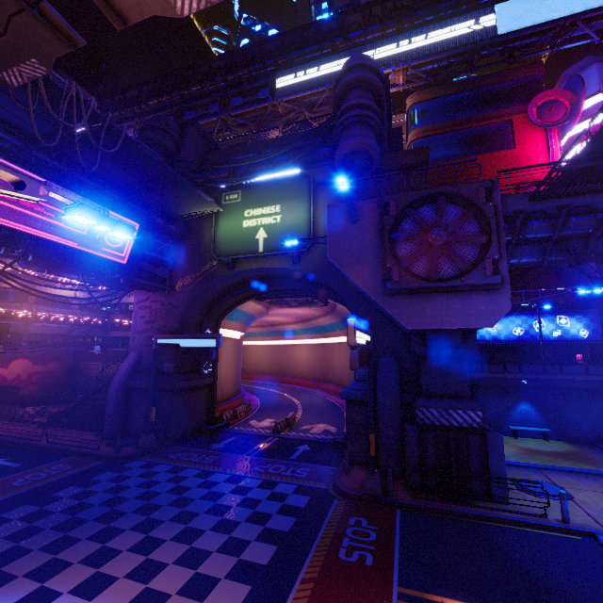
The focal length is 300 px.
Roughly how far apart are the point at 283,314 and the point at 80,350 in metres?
27.2

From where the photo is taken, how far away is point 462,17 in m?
33.9

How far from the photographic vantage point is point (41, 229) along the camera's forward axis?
47.8 feet

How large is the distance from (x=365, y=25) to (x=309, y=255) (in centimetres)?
3558

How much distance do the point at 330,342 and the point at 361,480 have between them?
3406 cm

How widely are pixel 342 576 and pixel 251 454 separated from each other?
36.5ft

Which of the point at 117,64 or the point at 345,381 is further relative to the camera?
the point at 117,64

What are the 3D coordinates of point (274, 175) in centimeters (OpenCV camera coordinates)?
(-185, -866, 2075)

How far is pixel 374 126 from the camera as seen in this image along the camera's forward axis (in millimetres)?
17578

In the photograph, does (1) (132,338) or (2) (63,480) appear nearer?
(2) (63,480)

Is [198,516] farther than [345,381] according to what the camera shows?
No

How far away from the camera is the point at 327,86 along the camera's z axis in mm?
38344

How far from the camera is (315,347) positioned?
173 ft

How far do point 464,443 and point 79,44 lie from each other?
59.3 ft

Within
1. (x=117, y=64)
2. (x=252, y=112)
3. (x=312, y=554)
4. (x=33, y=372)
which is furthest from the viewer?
(x=117, y=64)

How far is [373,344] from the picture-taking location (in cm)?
1800

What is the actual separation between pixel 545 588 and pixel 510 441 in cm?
1503

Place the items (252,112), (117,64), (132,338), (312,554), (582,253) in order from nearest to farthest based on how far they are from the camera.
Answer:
1. (312,554)
2. (582,253)
3. (132,338)
4. (252,112)
5. (117,64)

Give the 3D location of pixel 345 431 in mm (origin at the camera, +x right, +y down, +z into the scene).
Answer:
(3453, 10286, 23766)

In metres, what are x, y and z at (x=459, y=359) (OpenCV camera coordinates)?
(7.64, 2.81, 14.60)

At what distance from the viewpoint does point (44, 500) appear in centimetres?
1291

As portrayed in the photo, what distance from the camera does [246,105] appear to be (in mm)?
43156

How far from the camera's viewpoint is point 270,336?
6309 cm
